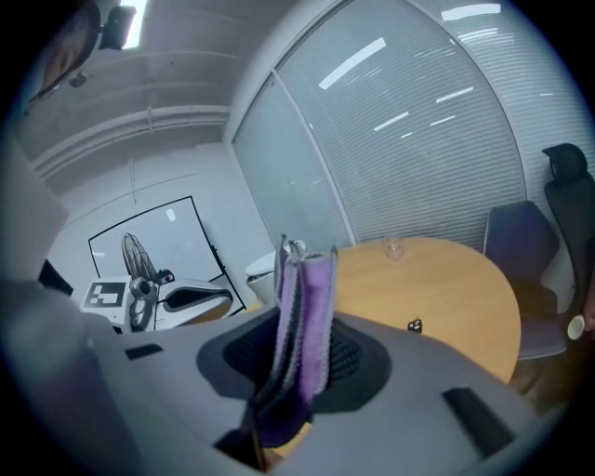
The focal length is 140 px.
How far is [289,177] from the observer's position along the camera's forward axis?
118.3 cm

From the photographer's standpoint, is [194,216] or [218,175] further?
[218,175]

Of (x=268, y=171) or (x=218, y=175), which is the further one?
(x=218, y=175)

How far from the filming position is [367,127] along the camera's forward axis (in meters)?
0.643

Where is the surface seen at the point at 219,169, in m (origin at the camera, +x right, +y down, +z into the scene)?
(-1.057, -0.912, 1.642)

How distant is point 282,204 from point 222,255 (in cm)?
92.3

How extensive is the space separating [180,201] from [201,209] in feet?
1.079

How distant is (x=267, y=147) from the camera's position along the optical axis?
1224mm

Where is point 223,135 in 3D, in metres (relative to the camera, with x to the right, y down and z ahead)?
(-1.100, -1.503, 1.654)

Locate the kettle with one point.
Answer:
[264,270]

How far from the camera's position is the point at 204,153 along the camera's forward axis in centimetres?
156.1

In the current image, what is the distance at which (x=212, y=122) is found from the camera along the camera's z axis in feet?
4.516

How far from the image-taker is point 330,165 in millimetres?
905

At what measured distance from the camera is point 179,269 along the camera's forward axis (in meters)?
1.116

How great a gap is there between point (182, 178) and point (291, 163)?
143.6 cm

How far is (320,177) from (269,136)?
0.698m

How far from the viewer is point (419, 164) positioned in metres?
0.540

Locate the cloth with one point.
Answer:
(311,308)

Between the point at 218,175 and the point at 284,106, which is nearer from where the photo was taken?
the point at 284,106
